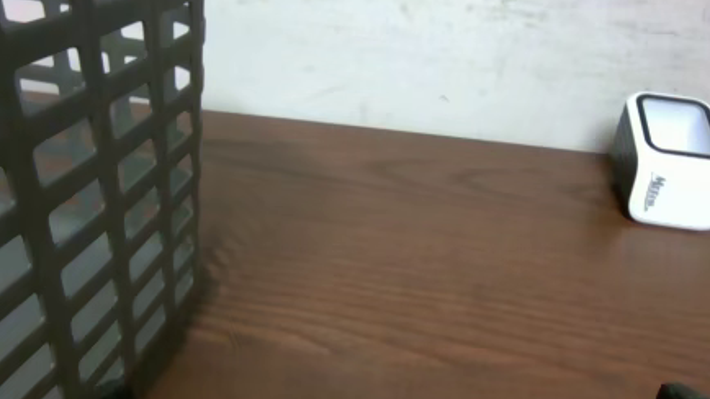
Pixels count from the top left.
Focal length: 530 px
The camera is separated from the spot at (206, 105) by 630 millimetres.
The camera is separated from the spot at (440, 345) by 325 millimetres.
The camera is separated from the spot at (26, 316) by 175 millimetres.
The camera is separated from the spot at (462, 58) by 566 millimetres.
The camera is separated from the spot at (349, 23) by 566 millimetres.
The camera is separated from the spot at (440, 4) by 545 millimetres.
